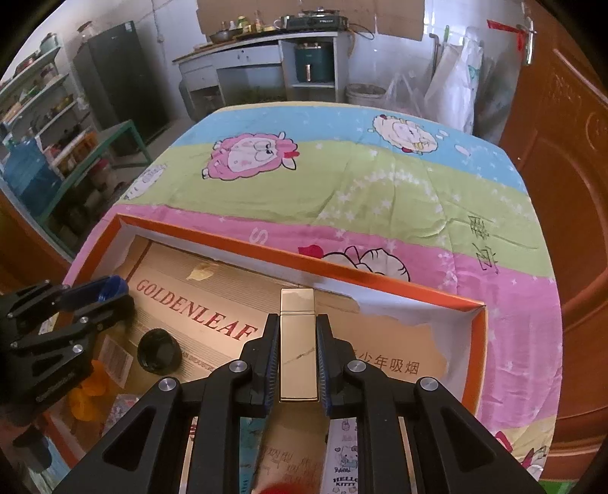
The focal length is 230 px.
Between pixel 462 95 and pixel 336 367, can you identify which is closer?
pixel 336 367

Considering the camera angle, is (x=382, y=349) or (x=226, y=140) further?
(x=226, y=140)

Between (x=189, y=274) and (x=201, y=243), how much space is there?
0.095 ft

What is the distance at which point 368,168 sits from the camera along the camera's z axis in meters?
0.213

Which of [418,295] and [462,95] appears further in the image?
[462,95]

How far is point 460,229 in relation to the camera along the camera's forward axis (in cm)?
16.7

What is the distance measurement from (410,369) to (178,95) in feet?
9.362

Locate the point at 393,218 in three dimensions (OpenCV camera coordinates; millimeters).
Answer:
(76, -34, 177)

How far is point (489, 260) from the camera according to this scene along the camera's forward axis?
0.486 feet

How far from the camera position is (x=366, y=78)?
50.18 inches

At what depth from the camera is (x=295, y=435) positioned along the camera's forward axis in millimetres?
100

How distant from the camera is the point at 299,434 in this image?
100mm

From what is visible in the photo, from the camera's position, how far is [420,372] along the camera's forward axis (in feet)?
0.362

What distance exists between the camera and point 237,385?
0.068 m

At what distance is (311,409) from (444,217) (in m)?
0.181

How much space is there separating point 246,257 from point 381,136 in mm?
227

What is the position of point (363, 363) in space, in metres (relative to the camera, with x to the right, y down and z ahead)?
(0.023, 0.037, 0.076)

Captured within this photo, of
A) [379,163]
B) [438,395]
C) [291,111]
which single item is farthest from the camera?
[291,111]

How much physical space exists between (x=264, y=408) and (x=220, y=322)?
87 mm

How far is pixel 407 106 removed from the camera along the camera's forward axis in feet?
2.561

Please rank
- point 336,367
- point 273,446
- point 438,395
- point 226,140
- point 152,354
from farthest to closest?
point 226,140 → point 152,354 → point 273,446 → point 336,367 → point 438,395

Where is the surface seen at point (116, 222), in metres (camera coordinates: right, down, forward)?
(-0.179, -0.036, 0.175)

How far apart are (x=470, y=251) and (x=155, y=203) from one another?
0.318 m
